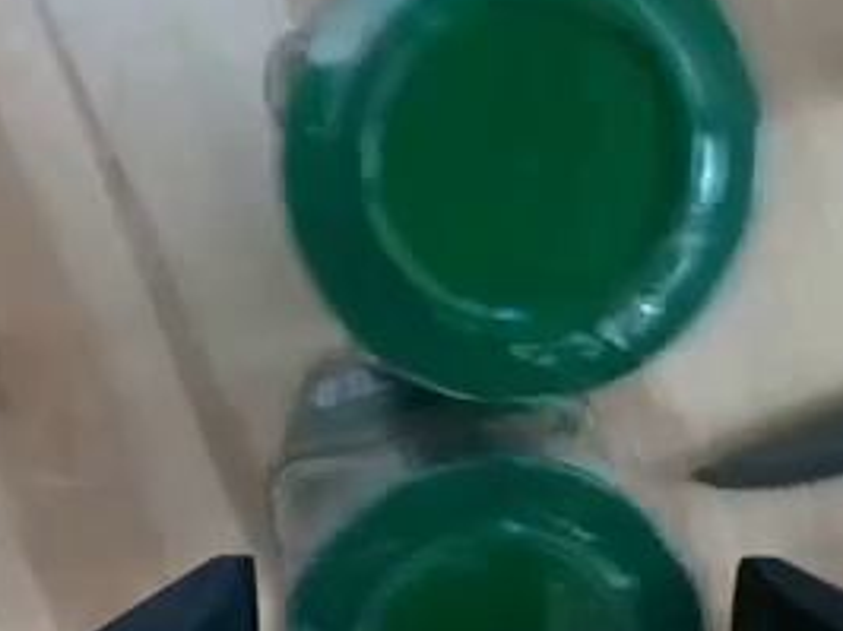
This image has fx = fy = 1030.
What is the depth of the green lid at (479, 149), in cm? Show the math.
Actual size ≈ 4.3 cm
Opposite edges: (286, 149), (752, 149)
Apparent size = 752 - 286 = 466 px
Distance = focal length * actual size / apparent size = 1030 * 4.3 / 466 = 9.5 cm
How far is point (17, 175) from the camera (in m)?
0.195
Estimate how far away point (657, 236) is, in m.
0.096
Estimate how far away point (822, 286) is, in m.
0.209
